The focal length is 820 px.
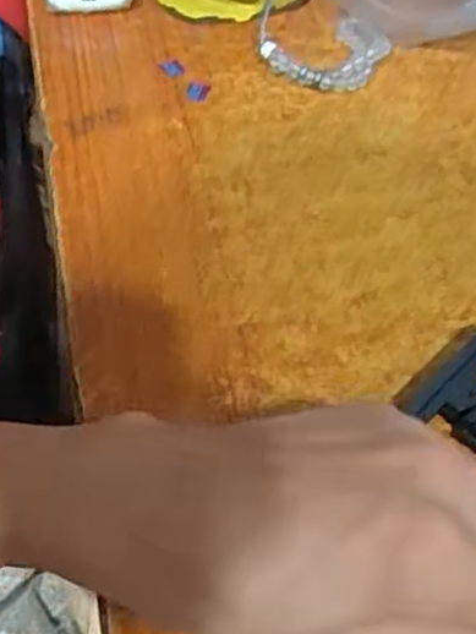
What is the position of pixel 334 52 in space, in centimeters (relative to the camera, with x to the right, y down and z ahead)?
(5.1, -14.1, 45.5)

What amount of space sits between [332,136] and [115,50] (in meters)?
0.14

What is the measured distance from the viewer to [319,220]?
36.7 cm

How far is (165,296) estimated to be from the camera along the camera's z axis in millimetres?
330

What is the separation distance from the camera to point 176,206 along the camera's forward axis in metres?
0.37

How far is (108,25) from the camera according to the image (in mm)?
472

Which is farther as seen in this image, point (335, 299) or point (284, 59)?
point (284, 59)

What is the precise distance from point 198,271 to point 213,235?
0.02m

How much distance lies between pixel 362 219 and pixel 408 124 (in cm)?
7.7

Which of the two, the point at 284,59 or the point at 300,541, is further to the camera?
the point at 284,59

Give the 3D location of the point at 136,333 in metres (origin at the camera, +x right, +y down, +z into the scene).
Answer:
(-0.040, 0.007, 0.318)

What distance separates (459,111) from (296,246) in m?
0.13

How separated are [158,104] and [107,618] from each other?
26.3 cm

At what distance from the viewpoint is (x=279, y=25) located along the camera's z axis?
47.3cm

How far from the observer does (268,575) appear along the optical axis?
0.586ft

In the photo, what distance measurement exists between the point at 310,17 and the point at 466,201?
0.17m

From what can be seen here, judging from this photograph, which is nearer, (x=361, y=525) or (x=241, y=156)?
(x=361, y=525)

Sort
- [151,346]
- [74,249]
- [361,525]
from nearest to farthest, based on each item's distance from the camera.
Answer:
[361,525], [151,346], [74,249]

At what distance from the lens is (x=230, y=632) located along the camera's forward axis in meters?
0.18

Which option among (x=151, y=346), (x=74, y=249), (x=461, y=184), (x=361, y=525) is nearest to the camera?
(x=361, y=525)

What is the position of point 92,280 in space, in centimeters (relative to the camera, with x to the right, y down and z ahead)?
(-5.9, -1.4, 33.1)

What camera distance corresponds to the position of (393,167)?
0.39 metres

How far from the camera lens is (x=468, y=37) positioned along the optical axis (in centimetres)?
46.9
